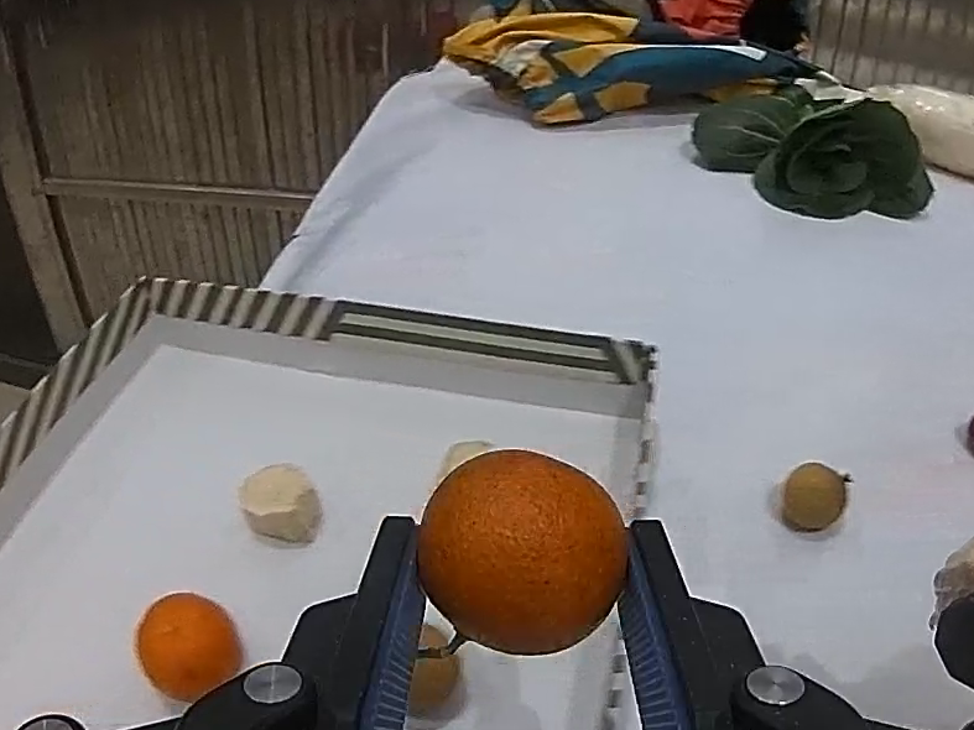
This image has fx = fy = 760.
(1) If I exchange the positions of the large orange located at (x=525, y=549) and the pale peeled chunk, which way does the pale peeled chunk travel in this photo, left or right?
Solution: right
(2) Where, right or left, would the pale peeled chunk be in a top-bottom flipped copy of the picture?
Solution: left
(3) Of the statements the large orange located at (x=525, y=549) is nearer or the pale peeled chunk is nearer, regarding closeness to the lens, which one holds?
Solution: the large orange is nearer
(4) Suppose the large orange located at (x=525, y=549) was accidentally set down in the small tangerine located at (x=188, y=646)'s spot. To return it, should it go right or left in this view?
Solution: right
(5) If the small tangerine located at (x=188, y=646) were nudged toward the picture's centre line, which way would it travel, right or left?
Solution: right
